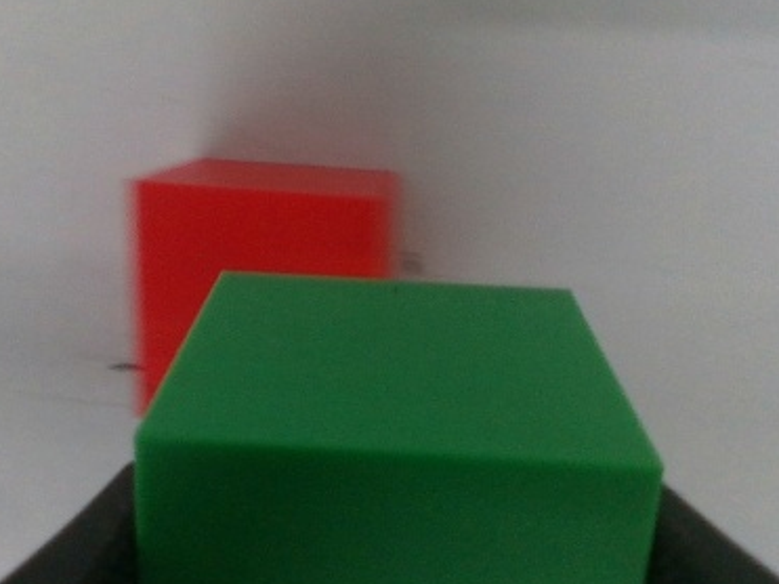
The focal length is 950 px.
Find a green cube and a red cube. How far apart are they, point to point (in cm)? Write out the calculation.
Green cube: at (397, 465), depth ~ 9.8 cm
Red cube: at (229, 213), depth ~ 17.9 cm
Difference in the image plane ~ 4.1 cm
Depth difference = 17.9 - 9.8 = 8.1 cm
Straight-line distance = sqrt(difference in the image plane**2 + depth difference**2) = sqrt(4.1**2 + 8.1**2) = 9.1 cm
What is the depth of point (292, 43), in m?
0.22
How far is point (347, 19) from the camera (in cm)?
21.8
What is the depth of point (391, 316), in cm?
13.5
